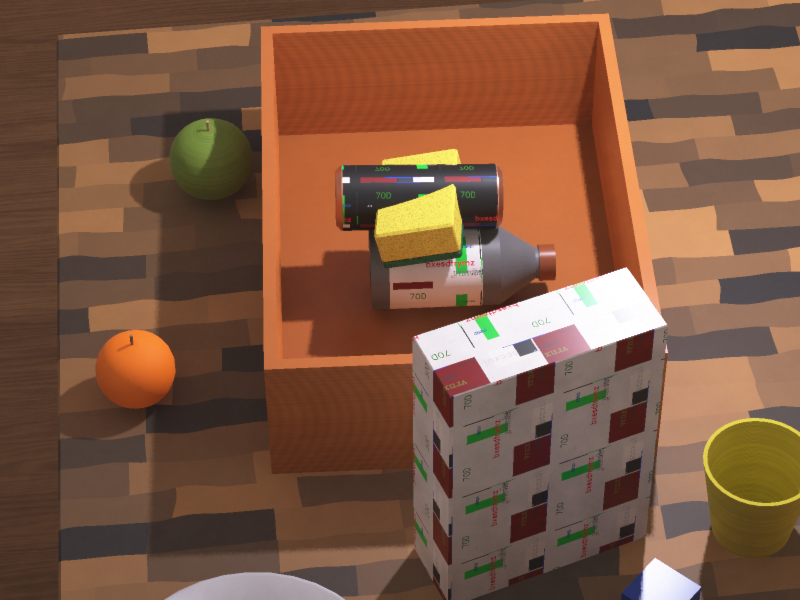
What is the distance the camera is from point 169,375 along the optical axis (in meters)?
1.84

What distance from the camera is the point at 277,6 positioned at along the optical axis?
136.74 inches

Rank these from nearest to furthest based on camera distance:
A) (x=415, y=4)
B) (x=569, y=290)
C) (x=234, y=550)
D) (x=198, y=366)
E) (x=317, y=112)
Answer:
1. (x=569, y=290)
2. (x=234, y=550)
3. (x=198, y=366)
4. (x=317, y=112)
5. (x=415, y=4)

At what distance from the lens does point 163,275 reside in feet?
6.44

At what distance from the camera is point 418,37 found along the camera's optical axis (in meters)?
2.01

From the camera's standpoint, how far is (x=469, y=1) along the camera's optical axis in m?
3.48

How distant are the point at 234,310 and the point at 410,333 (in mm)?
149

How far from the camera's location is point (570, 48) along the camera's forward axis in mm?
2024

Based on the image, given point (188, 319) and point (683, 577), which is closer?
point (683, 577)

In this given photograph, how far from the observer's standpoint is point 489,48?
201.9 cm

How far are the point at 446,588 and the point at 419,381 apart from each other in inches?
7.23

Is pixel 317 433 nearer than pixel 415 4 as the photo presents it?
Yes

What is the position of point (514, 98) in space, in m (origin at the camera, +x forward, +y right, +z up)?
(2.062, 0.101, 0.178)

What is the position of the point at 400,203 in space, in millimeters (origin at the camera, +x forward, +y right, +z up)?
(1864, 0, 77)

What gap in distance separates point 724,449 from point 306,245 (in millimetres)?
429

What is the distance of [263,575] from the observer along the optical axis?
1.72m

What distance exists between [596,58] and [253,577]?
59.1 cm
